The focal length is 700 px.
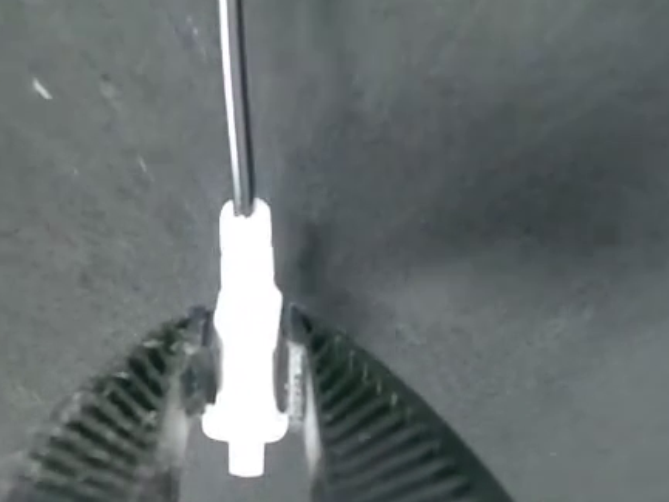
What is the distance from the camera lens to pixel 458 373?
0.523 ft

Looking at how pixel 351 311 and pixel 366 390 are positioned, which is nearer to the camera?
pixel 366 390

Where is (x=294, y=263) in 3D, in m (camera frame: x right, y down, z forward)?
(-0.008, 0.002, 0.141)

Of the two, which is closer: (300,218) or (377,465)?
(377,465)

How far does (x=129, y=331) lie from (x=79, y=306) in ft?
0.039

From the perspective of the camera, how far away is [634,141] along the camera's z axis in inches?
4.98

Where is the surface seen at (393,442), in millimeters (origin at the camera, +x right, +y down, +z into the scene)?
(8, 26, 98)

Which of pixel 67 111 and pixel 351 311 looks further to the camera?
pixel 351 311

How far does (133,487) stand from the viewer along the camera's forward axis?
87 millimetres

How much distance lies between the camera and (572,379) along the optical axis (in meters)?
0.160

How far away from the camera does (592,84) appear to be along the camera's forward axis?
120 mm

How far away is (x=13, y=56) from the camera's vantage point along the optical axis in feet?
0.379

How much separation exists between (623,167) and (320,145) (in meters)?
0.054

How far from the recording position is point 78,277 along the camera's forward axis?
0.143 meters

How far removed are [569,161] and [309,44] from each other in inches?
2.01

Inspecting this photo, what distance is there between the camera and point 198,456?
17.5 cm

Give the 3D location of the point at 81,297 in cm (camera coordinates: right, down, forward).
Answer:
(-5.4, 1.0, 14.6)

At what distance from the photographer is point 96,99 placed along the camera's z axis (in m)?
0.120

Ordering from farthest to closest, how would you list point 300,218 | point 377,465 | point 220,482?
point 220,482
point 300,218
point 377,465

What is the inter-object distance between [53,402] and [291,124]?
0.093 m

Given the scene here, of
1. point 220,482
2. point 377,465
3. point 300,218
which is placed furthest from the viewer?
point 220,482

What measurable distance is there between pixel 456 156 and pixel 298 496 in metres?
0.104

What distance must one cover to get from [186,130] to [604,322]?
0.094 metres
